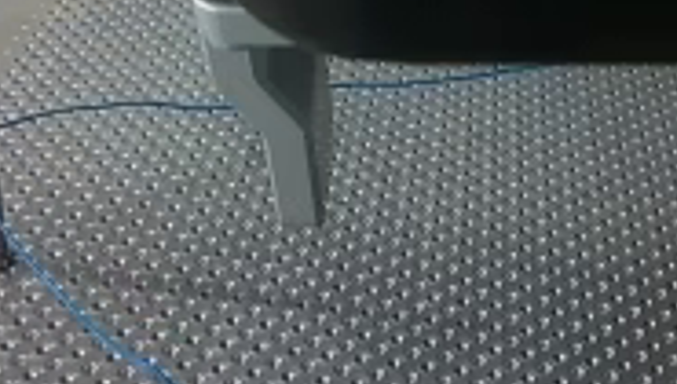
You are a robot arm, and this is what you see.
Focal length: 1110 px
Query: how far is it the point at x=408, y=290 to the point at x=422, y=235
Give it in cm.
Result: 5.7cm
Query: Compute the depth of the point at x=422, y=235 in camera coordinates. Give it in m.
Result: 0.757m
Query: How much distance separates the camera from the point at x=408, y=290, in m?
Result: 0.712m
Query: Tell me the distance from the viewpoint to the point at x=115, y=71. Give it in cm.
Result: 89.9cm
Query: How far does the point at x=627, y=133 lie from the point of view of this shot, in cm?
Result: 87.1cm
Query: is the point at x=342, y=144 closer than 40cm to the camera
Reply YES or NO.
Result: NO
